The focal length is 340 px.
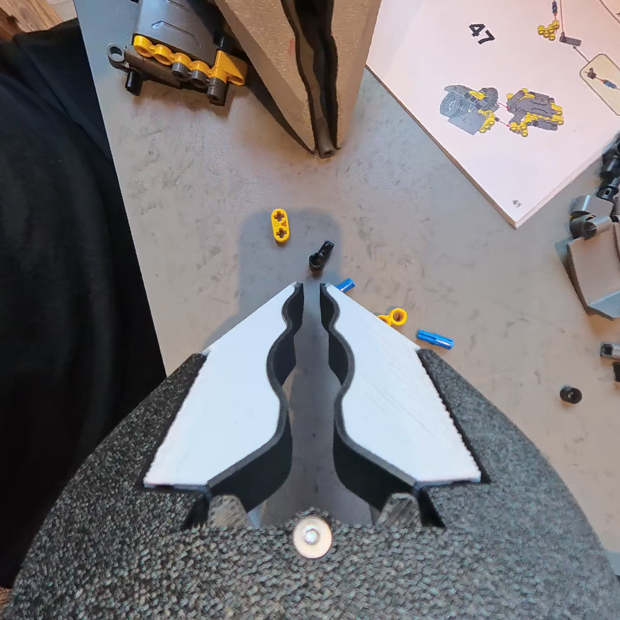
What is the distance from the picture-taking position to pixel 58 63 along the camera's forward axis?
251 mm

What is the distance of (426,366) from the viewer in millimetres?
90

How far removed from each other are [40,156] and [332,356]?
19.7cm

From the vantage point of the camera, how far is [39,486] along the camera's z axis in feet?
0.583

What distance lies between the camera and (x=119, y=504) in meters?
0.059

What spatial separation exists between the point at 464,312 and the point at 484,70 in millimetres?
117

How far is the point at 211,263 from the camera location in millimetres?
165

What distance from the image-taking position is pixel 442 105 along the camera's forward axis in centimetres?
16.5

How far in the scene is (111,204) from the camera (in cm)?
21.6

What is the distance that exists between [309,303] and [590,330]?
133mm

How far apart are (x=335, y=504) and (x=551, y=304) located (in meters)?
0.139

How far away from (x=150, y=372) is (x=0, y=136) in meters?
0.148

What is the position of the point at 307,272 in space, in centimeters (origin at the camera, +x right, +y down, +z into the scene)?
(-0.1, -1.7, 16.3)

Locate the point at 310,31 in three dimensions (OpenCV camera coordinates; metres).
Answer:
(0.000, -0.136, 0.170)

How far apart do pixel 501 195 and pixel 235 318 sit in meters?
0.140

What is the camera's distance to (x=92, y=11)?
0.572ft

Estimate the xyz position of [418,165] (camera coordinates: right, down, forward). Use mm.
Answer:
(52, -69, 165)

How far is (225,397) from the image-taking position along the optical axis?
0.080 metres
